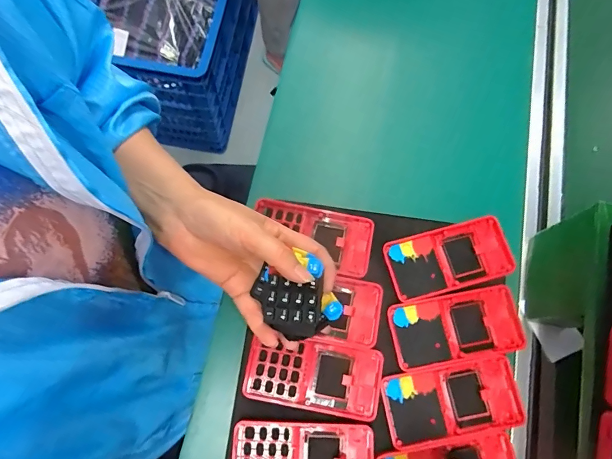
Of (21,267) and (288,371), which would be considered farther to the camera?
(288,371)

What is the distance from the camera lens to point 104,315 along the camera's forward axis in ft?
1.015

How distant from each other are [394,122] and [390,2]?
375 mm

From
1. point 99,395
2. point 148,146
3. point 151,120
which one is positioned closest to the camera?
point 99,395

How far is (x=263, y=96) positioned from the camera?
56.69 inches

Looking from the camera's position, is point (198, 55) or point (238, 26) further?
point (238, 26)

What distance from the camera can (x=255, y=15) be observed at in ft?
4.285

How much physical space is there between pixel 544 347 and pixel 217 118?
97.9 cm

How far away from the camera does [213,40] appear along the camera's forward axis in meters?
1.088

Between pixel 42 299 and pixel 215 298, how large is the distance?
0.739 ft

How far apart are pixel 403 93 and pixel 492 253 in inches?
36.71

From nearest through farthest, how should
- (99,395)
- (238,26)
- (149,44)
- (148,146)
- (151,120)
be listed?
(99,395)
(148,146)
(151,120)
(149,44)
(238,26)

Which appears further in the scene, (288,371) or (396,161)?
(396,161)

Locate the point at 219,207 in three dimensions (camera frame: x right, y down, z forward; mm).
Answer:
(-69, -18, 317)

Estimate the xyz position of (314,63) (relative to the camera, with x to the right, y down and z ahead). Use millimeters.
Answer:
(28, -539, 1282)

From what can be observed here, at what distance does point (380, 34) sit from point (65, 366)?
3.682 ft

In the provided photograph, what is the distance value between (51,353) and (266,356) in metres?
0.180

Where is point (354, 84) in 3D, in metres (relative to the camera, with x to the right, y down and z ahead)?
(0.156, -0.473, 1.289)

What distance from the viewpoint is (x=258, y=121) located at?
147.9 centimetres

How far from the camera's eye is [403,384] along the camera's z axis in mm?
366

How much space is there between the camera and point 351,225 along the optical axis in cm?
40.7

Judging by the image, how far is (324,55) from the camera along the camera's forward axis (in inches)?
49.23

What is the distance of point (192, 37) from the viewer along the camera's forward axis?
3.399 feet
